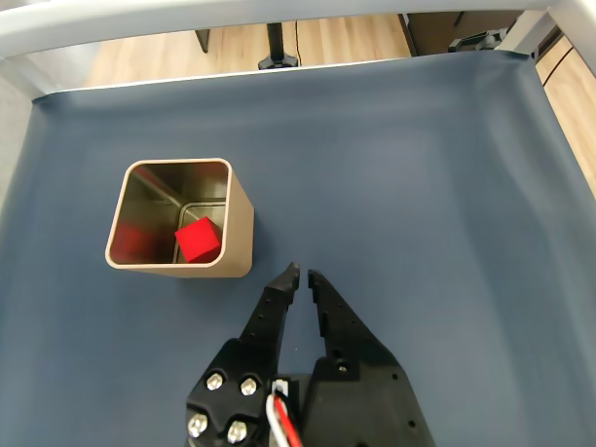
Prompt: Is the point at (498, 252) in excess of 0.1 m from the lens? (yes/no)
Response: Yes

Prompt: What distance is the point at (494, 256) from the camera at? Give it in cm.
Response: I'd say 21.0 cm.

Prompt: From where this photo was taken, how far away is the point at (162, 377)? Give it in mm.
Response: Around 183 mm.

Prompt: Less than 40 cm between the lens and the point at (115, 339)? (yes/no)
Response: Yes

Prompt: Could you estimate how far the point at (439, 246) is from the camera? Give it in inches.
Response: Around 8.4 in.

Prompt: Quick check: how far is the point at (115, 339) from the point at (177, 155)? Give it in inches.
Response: approx 6.9 in

